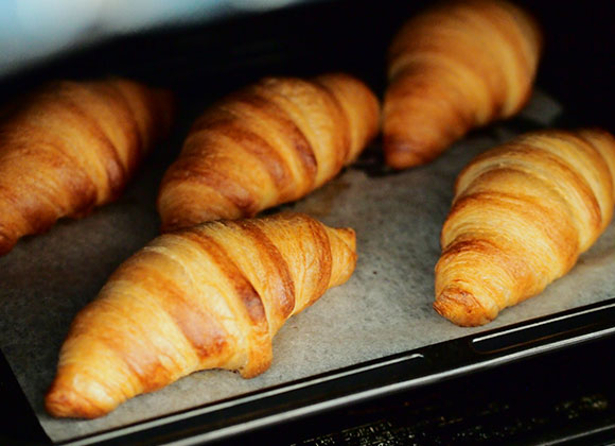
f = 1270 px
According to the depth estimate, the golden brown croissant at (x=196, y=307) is 45.5 cm from the camera.
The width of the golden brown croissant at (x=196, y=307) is 5.9 cm.
